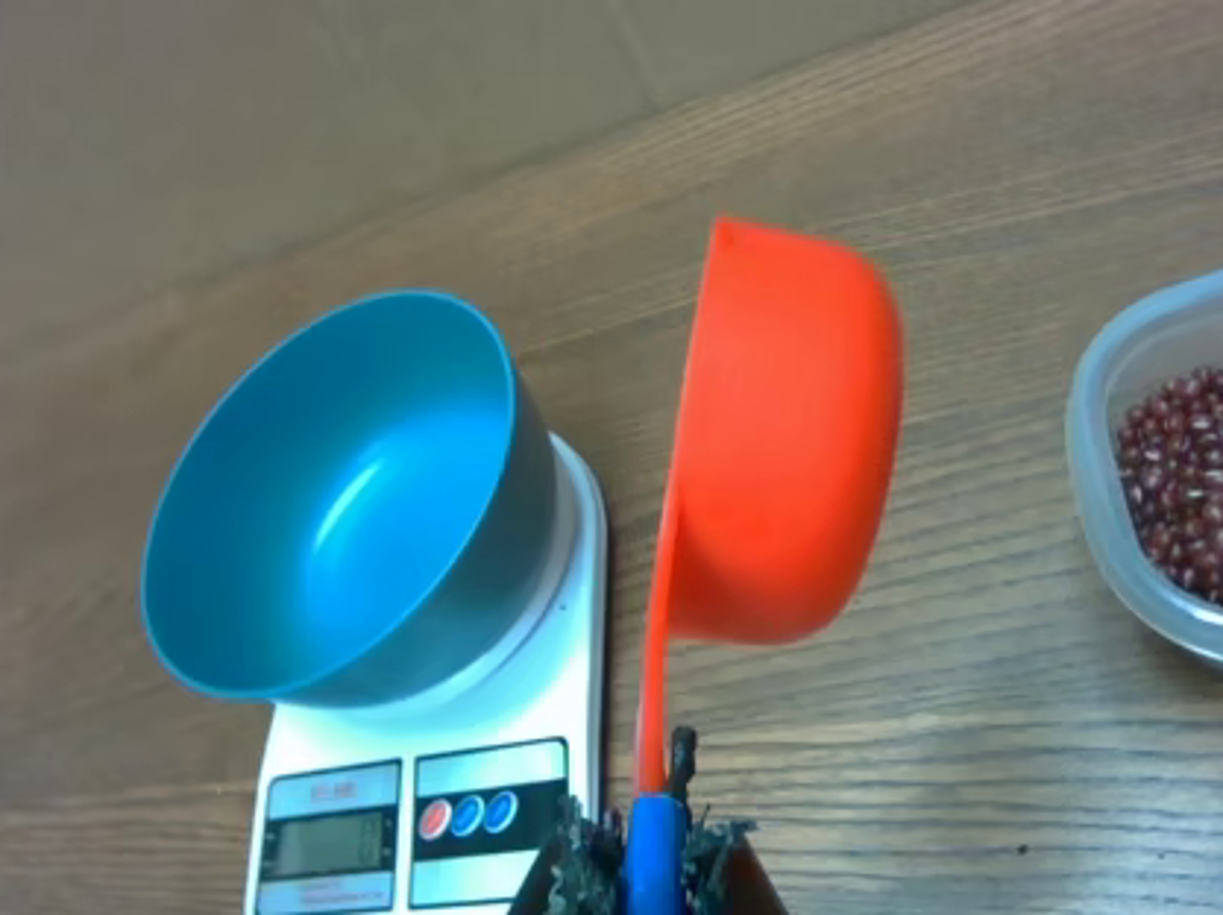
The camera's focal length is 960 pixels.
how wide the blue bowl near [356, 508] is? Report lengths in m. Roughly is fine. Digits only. 0.17
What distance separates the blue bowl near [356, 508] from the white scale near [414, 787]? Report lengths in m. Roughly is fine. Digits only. 0.13
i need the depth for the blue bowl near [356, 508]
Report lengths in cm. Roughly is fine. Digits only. 42
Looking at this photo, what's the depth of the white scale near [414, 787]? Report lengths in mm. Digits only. 364
